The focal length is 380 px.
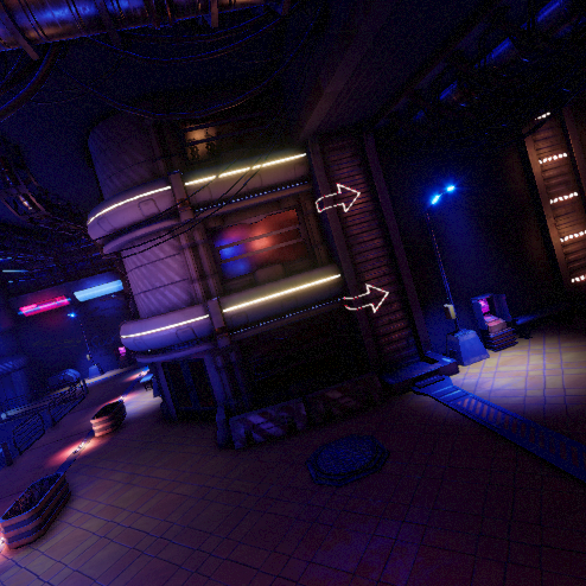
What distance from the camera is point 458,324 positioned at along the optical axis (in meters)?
14.1

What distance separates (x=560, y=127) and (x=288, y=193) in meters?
11.8

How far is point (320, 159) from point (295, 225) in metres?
2.81

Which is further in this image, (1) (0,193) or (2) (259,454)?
(1) (0,193)

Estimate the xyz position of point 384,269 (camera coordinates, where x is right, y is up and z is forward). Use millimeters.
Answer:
(3464, 919, 14396)

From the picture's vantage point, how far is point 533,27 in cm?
758

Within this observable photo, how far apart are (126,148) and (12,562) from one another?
12.9 m

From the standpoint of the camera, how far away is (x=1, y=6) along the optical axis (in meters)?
5.70

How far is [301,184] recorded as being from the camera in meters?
14.2

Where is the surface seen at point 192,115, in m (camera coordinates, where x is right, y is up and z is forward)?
(-2.18, 3.88, 7.98)

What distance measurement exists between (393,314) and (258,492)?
7.85 meters

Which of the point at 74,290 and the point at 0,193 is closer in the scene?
the point at 0,193

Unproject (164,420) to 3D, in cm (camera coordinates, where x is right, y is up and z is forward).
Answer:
(-575, -562, 1719)

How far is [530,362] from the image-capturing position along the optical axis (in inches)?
492

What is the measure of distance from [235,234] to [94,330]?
2660 centimetres

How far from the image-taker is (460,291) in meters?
15.2

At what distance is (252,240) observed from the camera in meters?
14.8

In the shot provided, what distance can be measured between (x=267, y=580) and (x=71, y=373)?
3285cm

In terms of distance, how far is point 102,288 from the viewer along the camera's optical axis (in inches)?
1356

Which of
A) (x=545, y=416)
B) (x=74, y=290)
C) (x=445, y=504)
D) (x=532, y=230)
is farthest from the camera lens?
(x=74, y=290)

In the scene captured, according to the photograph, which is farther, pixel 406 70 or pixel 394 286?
pixel 394 286

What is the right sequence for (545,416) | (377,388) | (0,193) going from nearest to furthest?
(545,416) < (377,388) < (0,193)

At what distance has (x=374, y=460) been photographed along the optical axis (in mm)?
9526
